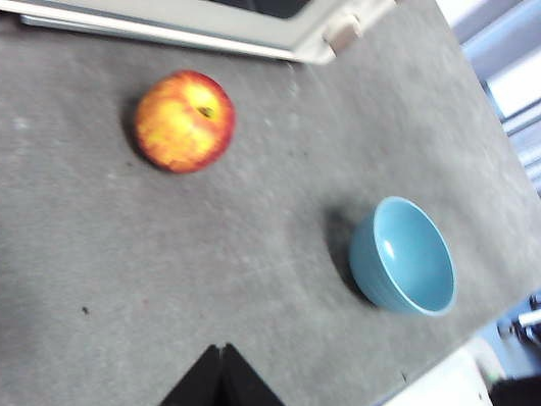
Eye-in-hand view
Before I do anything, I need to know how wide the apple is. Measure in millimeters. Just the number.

78

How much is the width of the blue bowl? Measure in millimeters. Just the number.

117

